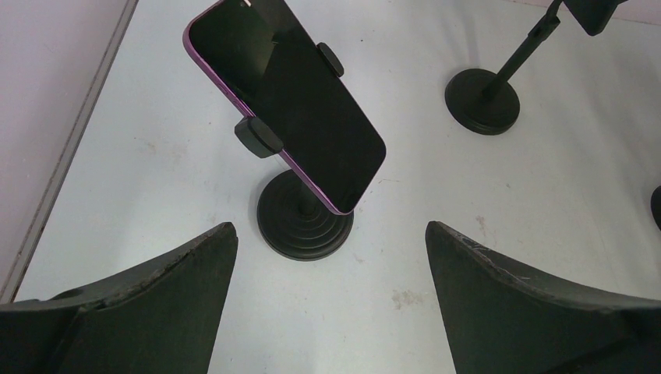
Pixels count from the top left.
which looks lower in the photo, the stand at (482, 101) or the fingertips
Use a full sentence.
In the photo, the fingertips appear lower than the stand at (482, 101).
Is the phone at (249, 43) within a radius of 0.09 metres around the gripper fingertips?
no
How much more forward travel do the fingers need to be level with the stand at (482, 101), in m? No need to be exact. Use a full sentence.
The stand at (482, 101) lies ahead of the gripper tips, along the gripper axis, by 0.32 metres.
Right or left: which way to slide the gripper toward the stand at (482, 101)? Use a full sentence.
To grasp the stand at (482, 101), the jaws have to slide right.
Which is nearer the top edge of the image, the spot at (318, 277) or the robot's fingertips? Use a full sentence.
The robot's fingertips are closer to the top edge than the spot at (318, 277).
